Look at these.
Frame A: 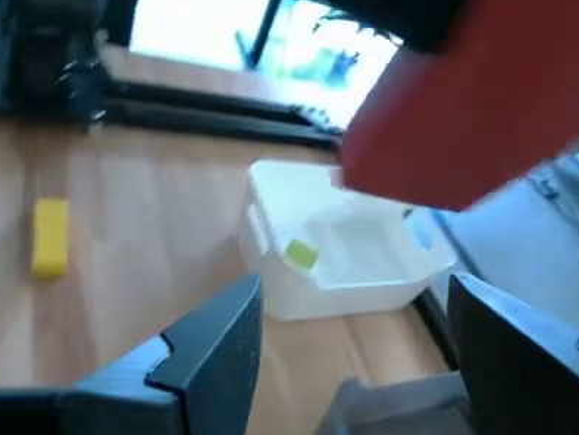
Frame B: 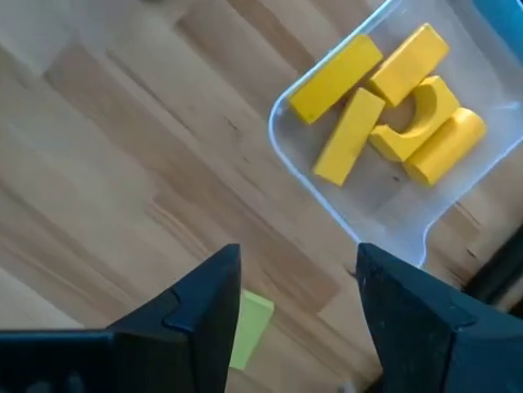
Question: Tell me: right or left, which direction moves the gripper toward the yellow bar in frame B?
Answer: right

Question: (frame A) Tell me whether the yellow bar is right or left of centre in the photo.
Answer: left

